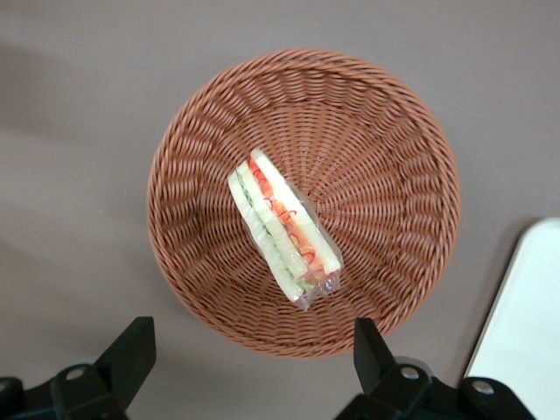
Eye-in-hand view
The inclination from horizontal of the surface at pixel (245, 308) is 60 deg.
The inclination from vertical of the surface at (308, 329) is 39 deg.
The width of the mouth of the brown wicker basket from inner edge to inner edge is 274 mm.
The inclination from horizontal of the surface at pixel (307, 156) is 2 deg.
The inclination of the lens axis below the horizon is 81 deg.
